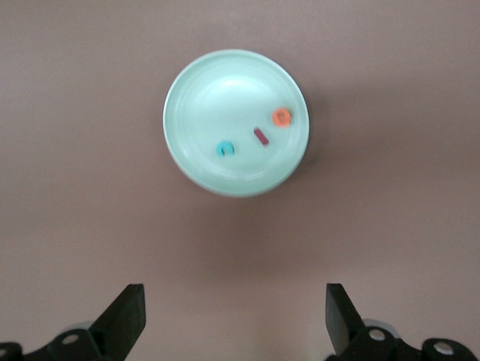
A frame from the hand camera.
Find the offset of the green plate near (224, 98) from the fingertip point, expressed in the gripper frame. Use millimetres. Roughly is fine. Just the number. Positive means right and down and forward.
(-33, -141, 265)
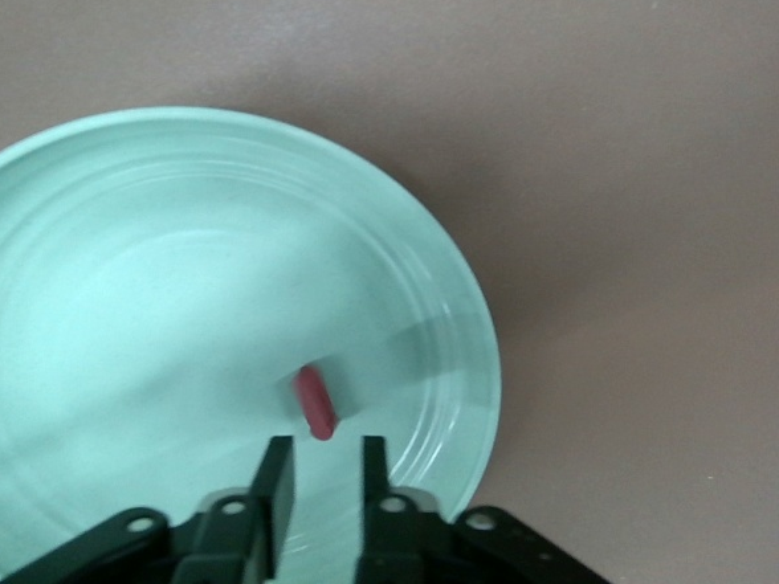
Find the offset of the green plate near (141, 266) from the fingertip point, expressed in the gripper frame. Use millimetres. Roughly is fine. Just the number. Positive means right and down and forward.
(-62, -63, 10)
